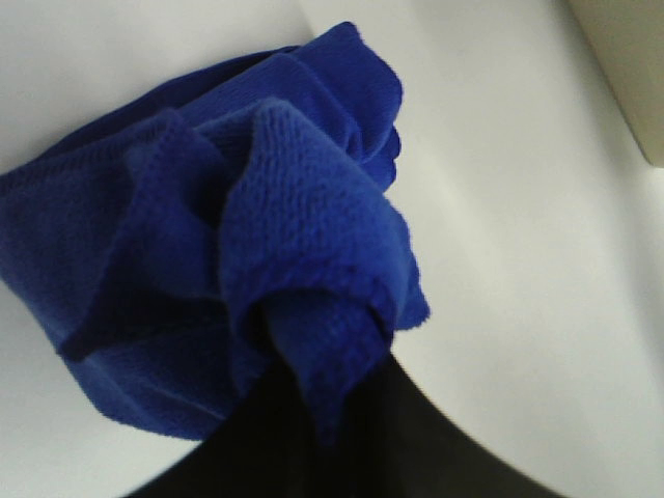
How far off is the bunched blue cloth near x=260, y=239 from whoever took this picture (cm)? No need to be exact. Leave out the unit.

9

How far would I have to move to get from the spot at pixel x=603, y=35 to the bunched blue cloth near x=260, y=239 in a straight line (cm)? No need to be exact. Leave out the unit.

45

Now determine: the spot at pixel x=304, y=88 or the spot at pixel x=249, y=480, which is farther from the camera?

spot at pixel x=304, y=88

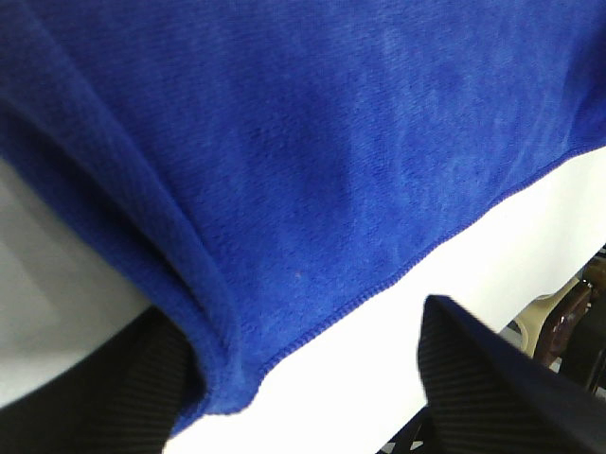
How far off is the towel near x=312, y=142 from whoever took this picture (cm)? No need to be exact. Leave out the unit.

11

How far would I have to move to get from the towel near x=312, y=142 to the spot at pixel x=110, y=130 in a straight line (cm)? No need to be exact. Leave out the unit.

5

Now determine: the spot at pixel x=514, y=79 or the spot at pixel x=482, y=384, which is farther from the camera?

spot at pixel x=514, y=79

